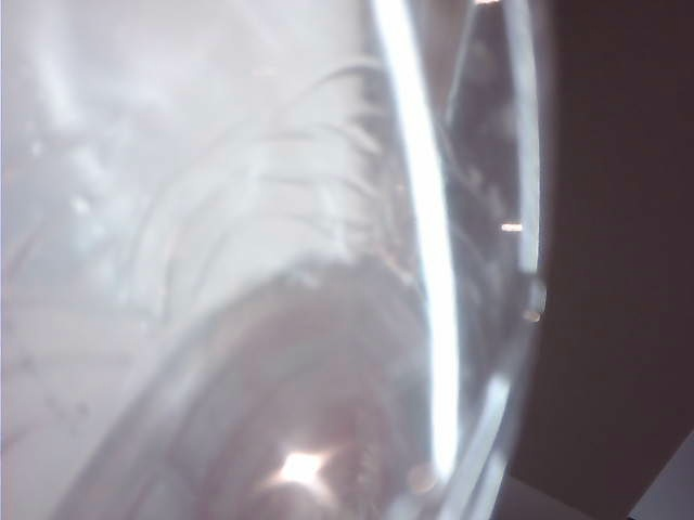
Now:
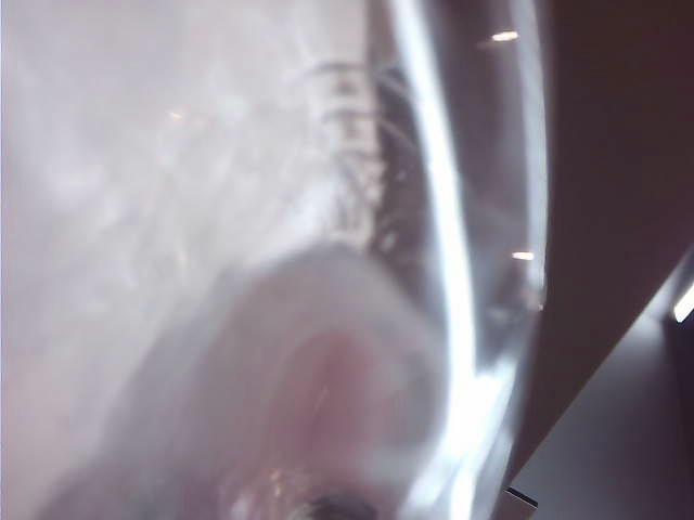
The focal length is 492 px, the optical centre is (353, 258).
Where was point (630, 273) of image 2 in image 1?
out of view
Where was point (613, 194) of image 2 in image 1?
out of view
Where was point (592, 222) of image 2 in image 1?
out of view
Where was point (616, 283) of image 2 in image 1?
out of view
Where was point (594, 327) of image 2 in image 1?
out of view
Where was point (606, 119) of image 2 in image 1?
out of view
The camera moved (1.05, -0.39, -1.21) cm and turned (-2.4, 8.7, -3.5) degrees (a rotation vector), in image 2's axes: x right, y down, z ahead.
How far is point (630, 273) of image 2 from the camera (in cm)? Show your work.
In image 1: out of view, so can't triangulate
Depth ≈ 49.0 cm
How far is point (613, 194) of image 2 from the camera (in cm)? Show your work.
In image 1: out of view, so can't triangulate
Depth ≈ 46.9 cm
